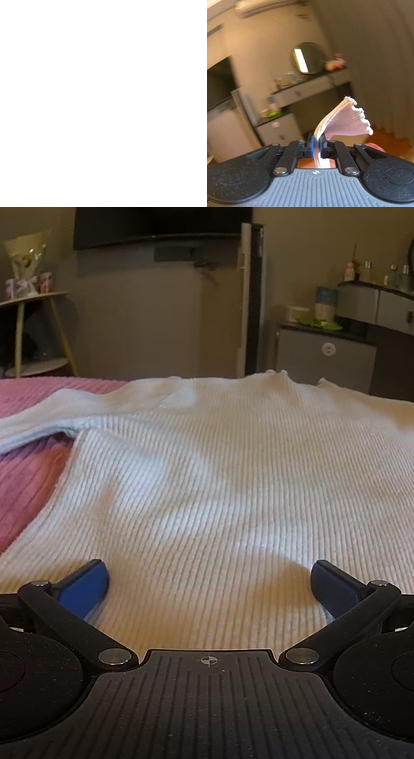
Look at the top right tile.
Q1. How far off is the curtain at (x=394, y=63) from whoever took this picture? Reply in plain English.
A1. 0.68 meters, roughly.

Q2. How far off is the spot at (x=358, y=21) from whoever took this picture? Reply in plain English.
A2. 0.81 meters, roughly.

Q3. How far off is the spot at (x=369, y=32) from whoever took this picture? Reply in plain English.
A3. 0.76 meters, roughly.

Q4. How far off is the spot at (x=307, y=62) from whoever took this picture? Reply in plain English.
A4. 1.51 meters, roughly.

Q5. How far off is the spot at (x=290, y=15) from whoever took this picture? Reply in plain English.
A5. 1.39 meters, roughly.

